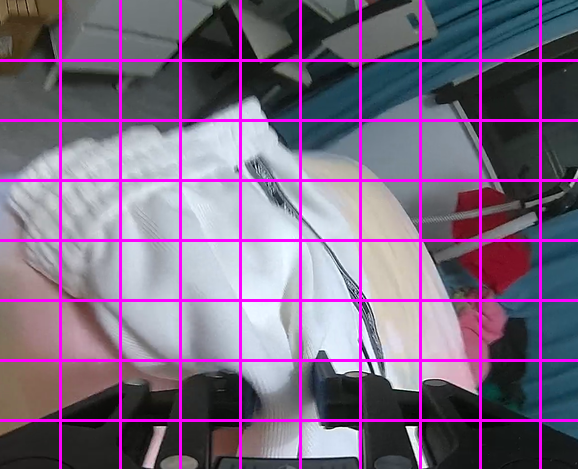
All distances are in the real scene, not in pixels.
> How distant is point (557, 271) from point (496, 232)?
0.63 meters
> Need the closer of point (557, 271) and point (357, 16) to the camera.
point (357, 16)
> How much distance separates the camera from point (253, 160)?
0.29 meters
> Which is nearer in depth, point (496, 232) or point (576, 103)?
point (496, 232)
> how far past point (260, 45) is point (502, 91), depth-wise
0.31 meters
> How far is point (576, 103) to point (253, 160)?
1.93 meters
